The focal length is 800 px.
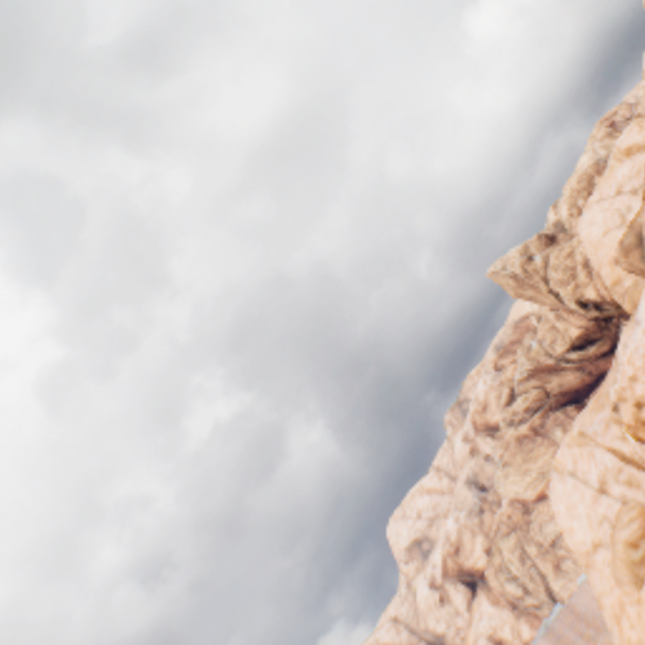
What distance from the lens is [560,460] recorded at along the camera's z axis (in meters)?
64.4

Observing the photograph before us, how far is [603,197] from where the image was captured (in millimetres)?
63399

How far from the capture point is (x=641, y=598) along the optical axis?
59.2 metres

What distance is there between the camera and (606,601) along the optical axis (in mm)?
61581

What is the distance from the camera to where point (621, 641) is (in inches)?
2389

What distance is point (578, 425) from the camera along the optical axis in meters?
60.5

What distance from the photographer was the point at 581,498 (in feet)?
205

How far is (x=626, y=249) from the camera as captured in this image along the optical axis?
50.8 meters
